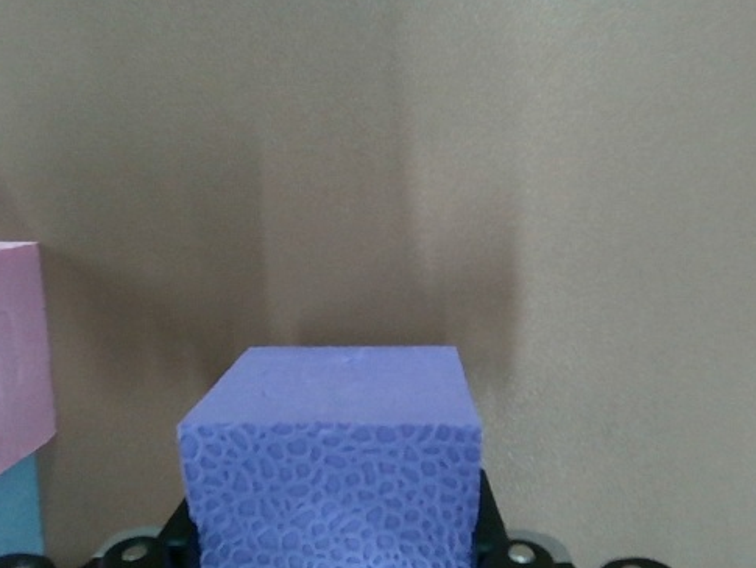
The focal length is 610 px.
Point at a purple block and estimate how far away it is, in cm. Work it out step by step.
Pixel: (334, 457)
Edges: (189, 501), (477, 501)
Size in pixels = 477 - 189 = 288 px
Physical size ~ 5.9 cm
Distance from the camera = focal length * physical size / size in pixels = 610 * 5.9 / 288 = 12.5 cm
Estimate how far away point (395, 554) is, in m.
0.13
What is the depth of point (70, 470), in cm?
19.7
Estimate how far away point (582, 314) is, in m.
0.18
